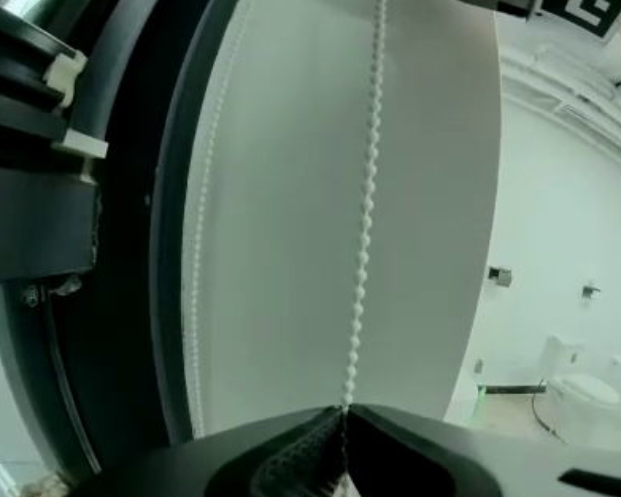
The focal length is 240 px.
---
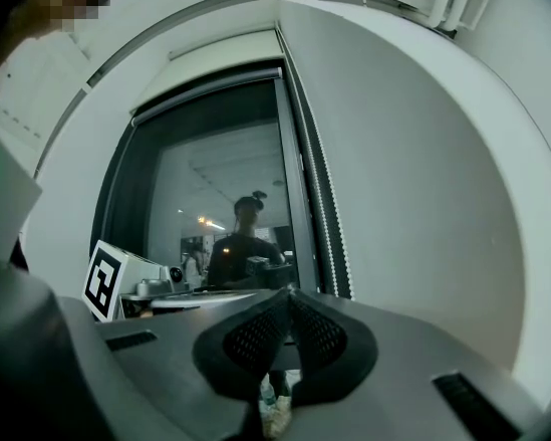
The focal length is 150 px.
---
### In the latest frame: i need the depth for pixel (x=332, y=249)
24.5 cm

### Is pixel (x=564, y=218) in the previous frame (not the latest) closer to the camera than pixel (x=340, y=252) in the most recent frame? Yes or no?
No

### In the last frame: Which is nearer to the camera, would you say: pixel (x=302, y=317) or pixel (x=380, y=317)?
Pixel (x=380, y=317)

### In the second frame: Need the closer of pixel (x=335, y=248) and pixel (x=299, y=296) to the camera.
Pixel (x=299, y=296)

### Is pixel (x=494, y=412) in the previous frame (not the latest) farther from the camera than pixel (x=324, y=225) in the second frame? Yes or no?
Yes

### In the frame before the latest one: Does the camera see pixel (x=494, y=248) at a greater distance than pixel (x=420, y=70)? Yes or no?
Yes

